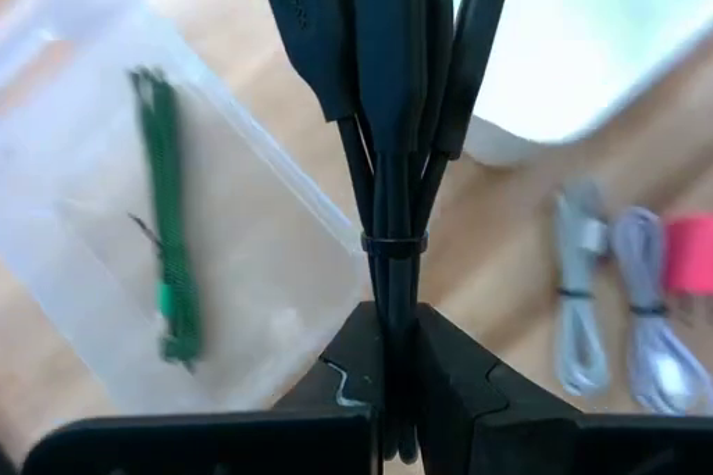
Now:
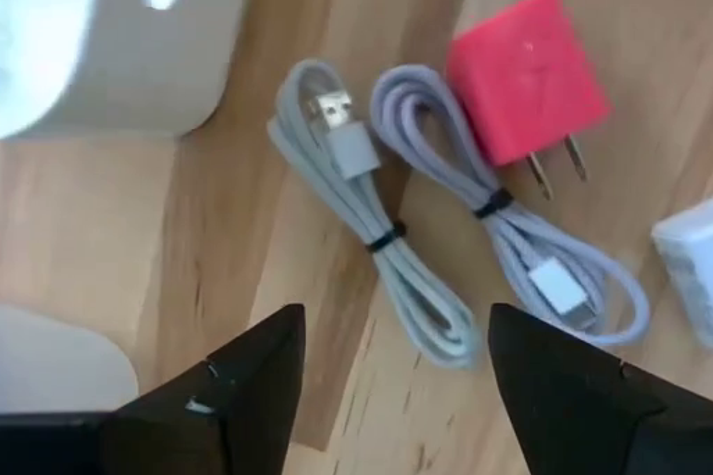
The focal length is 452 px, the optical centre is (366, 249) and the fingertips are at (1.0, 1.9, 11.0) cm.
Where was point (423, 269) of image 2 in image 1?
[594, 325]
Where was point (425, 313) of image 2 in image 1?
[579, 349]
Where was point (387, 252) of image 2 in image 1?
[577, 301]
